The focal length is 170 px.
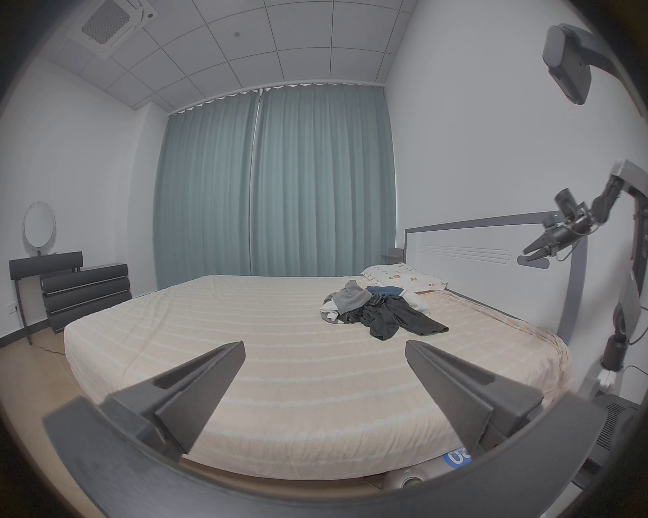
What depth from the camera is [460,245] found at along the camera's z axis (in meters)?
0.86

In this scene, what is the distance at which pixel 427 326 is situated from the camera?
578 millimetres

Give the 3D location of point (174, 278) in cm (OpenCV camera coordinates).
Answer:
(-210.2, 27.6, 201.1)

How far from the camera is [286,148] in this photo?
1.85m

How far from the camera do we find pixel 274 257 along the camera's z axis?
198.1 centimetres

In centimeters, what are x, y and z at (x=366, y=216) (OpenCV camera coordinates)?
(49.6, -49.2, 194.8)

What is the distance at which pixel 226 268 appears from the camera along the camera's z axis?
1993 mm

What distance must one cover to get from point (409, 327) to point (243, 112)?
2869mm

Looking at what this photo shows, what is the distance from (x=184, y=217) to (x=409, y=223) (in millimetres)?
2722

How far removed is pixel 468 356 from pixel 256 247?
80.38 inches

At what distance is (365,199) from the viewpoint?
1928mm

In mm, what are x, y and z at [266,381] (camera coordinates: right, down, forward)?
(-138, 299, 360)

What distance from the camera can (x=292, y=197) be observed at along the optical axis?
6.266 feet

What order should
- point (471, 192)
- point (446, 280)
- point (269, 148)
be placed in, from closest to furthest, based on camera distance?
point (471, 192) < point (446, 280) < point (269, 148)

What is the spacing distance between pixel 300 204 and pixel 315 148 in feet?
2.33

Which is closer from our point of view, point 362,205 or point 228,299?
point 228,299

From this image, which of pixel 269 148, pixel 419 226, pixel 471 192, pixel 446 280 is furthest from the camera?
pixel 269 148

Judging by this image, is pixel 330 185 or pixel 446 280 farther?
pixel 330 185

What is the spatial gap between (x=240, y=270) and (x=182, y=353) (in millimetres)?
1691

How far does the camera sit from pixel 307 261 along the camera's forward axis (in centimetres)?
198.3

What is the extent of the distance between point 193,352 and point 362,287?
3.492 feet

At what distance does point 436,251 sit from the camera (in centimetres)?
111.1

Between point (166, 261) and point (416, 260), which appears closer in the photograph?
point (416, 260)
